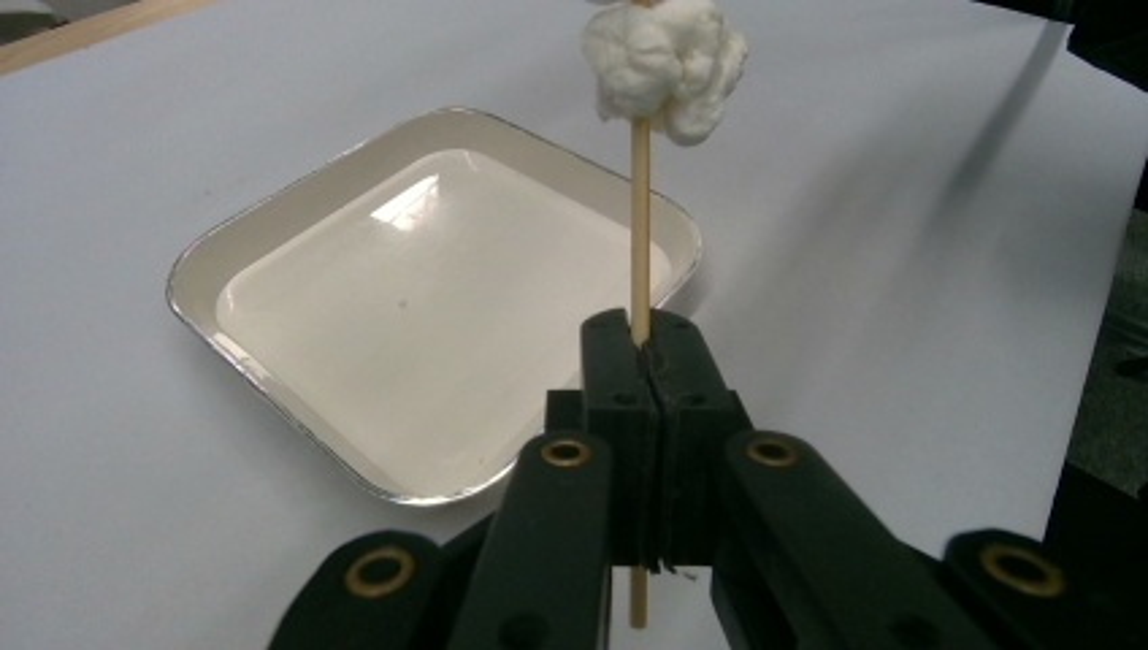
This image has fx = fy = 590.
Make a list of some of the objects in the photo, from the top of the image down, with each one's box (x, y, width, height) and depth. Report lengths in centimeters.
1. white cotton ball: [582, 0, 165, 146], 11.9 cm
2. white square tray: [168, 108, 533, 396], 21.7 cm

